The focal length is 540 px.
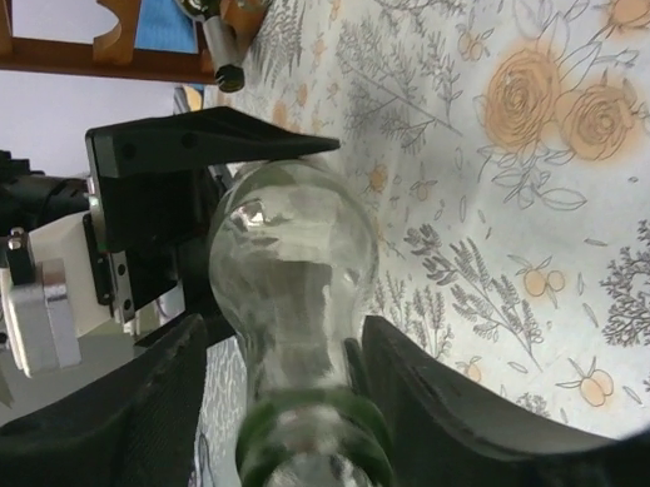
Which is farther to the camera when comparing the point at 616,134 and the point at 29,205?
the point at 29,205

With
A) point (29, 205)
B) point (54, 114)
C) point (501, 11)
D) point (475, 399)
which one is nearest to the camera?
point (475, 399)

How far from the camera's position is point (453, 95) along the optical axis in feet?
0.901

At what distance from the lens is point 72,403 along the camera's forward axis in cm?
8.3

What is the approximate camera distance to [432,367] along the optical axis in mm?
107

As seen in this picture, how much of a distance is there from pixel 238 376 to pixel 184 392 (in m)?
0.543

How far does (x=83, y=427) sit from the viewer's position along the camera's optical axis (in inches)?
2.87

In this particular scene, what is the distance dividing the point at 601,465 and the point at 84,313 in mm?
252

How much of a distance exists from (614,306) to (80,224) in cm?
23.1

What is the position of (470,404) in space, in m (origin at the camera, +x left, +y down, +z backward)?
(-0.023, 0.026, -0.088)

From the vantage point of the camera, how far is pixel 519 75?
0.237 metres

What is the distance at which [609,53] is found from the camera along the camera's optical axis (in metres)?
0.199

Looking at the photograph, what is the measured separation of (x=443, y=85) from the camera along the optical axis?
28.3 centimetres

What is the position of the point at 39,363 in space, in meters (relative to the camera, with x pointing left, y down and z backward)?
(0.123, 0.052, -0.222)

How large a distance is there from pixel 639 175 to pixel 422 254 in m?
0.127

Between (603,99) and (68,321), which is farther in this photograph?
(68,321)

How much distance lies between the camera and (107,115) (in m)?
0.936
